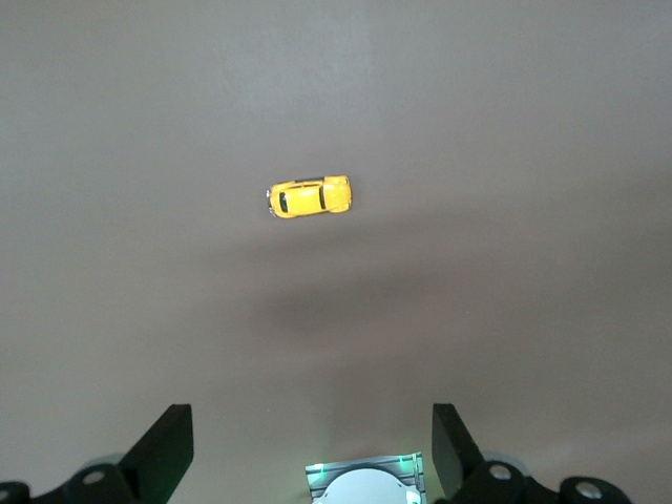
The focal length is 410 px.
Hey, which is nearer the camera, the surface at [188, 96] or the surface at [47, 486]? The surface at [188, 96], by the look of it.
Taking 57 mm as the threshold, is the surface at [135, 456] beyond it from the camera? Reply YES or NO. YES
depth from camera for the surface at [75, 375]
Measure in mm. I'd say 615 mm.
Say the depth of the surface at [61, 322]. Measure in mm. That's 589 mm.
How far away does the surface at [644, 347] sit from the point where this was shot? Measure in mm. Close to 623 mm.
Please tell me the depth of the surface at [83, 371] as seen from the camera. Measure in mm. It's about 613 mm away.
Compute the norm of the vector from the surface at [188, 96] to the surface at [75, 375]. Measure in mm. Looks like 451 mm.
Estimate the distance that separates the surface at [61, 322] and the surface at [644, 347]. Measure in mm. Approximately 879 mm.
